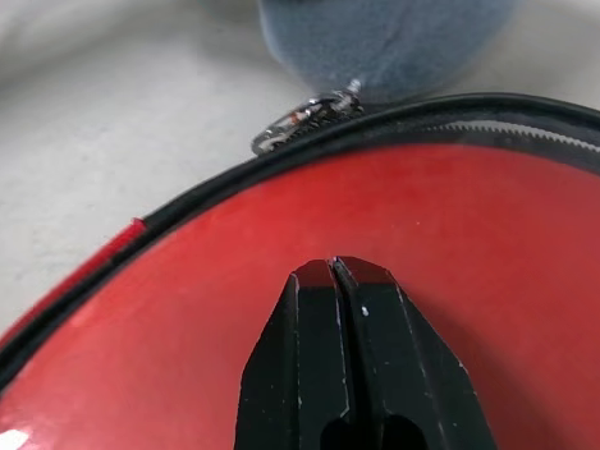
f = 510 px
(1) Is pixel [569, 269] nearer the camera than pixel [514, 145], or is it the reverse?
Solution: pixel [569, 269]
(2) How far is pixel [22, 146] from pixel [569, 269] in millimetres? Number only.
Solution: 186
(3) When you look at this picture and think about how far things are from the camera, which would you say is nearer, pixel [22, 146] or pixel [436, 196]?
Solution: pixel [436, 196]
